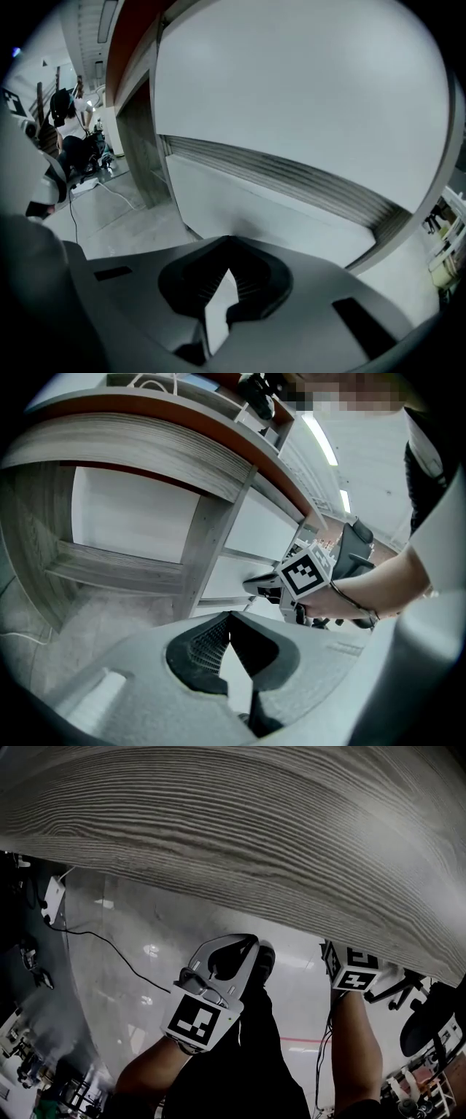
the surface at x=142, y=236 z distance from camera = 530 millimeters
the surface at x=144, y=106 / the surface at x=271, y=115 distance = 778 millimeters
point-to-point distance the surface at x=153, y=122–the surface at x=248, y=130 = 112 millimeters
